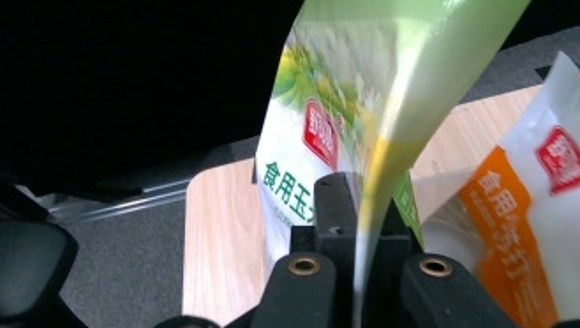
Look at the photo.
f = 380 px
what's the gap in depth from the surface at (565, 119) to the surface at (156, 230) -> 101.2 cm
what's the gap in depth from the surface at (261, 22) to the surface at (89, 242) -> 37.2 cm
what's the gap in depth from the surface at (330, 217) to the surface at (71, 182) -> 104.0 cm
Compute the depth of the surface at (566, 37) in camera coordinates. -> 121.1 cm
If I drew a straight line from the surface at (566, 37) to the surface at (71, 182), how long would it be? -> 160.1 cm
